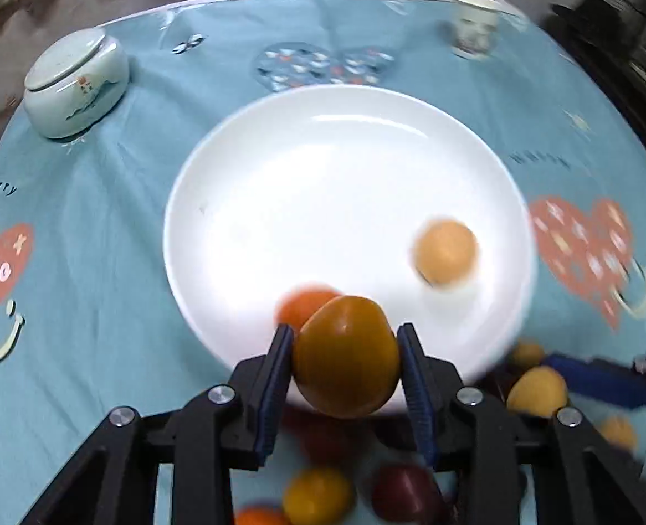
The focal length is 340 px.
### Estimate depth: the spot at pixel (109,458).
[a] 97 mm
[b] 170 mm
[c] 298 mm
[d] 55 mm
[d]

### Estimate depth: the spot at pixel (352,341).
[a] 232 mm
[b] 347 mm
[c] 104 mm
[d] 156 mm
[c]

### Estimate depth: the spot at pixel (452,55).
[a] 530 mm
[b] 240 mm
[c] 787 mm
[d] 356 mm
[d]

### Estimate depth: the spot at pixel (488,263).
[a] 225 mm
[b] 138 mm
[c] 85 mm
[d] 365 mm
[a]

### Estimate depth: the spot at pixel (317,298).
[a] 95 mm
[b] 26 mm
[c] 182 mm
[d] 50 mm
[c]

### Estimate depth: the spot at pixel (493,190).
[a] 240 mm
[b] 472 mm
[a]

